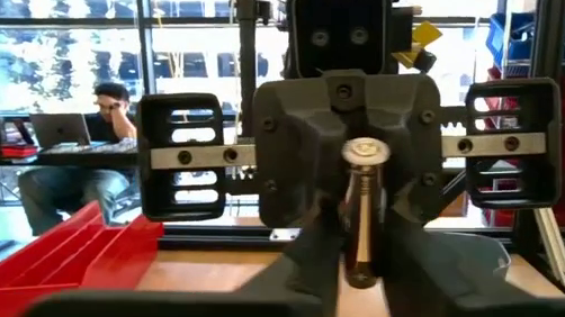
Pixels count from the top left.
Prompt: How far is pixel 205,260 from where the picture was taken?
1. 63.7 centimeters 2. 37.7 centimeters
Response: 1.

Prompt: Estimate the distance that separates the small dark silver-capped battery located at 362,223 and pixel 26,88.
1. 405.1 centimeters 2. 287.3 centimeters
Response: 1.

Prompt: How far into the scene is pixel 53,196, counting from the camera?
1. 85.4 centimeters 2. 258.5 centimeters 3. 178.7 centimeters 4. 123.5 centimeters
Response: 2.

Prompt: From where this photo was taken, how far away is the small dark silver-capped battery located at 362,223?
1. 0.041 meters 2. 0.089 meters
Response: 2.

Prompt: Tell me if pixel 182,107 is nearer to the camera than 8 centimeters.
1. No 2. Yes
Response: 1.

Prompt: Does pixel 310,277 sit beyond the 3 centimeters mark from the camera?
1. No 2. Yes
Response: 2.

